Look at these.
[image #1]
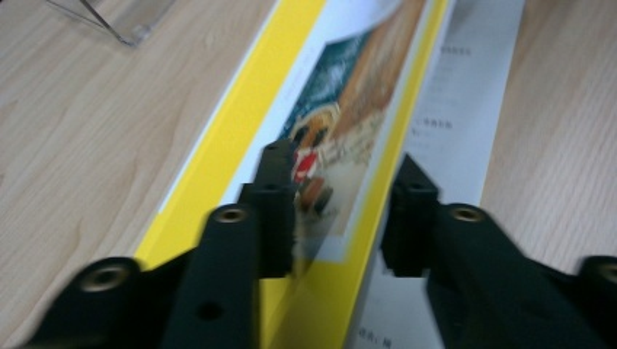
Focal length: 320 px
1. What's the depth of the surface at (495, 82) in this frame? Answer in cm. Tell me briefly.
Close to 16.0 centimetres.
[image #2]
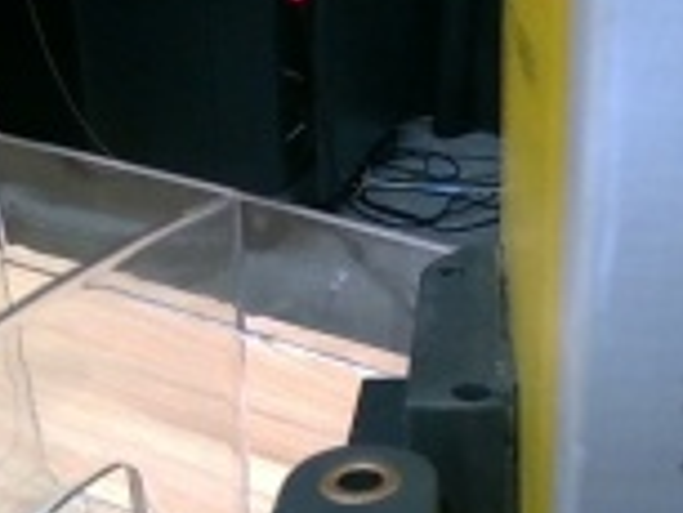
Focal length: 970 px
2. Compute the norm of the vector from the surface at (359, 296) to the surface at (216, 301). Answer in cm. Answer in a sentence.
It's about 3.7 centimetres.
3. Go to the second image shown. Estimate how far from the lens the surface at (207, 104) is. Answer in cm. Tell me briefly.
Maybe 151.4 centimetres.
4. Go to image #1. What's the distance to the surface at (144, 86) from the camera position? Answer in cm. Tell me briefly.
Estimated at 23.0 centimetres.
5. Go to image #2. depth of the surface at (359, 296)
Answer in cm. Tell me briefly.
Maybe 23.7 centimetres.
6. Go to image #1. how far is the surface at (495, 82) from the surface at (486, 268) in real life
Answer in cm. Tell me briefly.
About 13.5 centimetres, straight-line.
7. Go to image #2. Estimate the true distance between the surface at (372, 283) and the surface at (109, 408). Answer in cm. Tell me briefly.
Close to 6.6 centimetres.
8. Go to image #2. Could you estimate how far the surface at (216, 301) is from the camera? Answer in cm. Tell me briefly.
About 24.8 centimetres from the camera.
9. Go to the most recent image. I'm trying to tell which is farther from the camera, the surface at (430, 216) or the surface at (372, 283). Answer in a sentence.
It would be the surface at (430, 216).
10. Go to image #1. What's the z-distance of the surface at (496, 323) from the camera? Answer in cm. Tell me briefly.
Close to 4.9 centimetres.
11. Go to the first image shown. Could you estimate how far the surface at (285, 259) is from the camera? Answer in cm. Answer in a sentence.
It's about 8.7 centimetres away.
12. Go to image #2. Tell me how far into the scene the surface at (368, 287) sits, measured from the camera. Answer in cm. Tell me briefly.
Somewhere near 23.5 centimetres.
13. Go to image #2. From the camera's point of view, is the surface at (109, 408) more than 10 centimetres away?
Yep.
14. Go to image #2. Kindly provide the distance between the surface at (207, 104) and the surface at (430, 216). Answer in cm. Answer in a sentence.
I'd say 45.1 centimetres.
